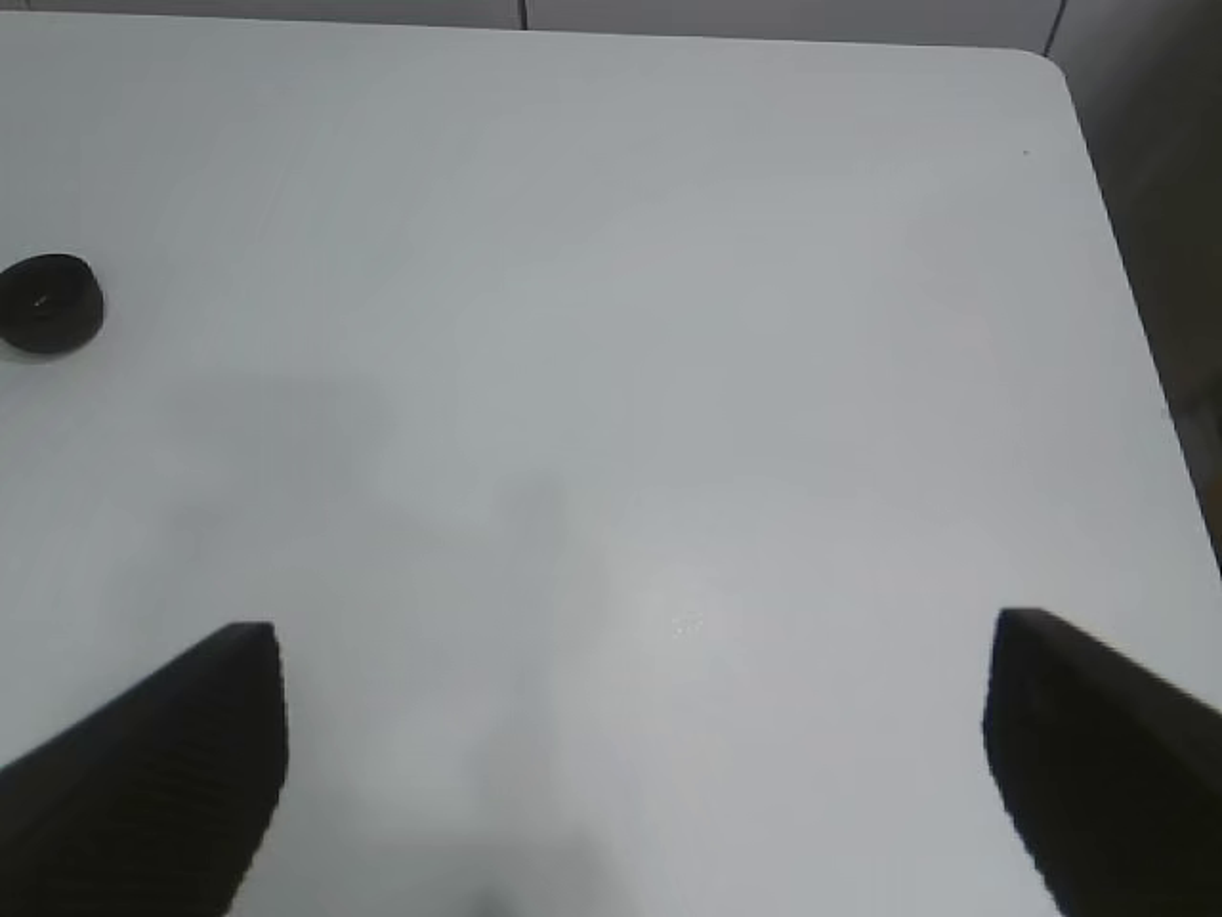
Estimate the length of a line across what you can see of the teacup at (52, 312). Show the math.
True size ≈ 5.7 cm
Opposite edges: (52, 255), (52, 356)
Apparent size = 356 - 255 = 101 px
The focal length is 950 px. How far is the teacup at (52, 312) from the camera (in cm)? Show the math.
Distance from the camera = focal length · true size / apparent size = 950 · 5.7 / 101 = 53.6 cm
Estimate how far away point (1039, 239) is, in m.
0.608
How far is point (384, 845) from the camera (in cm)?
36.7
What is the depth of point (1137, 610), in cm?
44.7
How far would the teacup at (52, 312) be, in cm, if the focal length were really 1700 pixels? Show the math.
Distance from the camera = focal length · true size / apparent size = 1700 · 5.7 / 101 = 95.9 cm
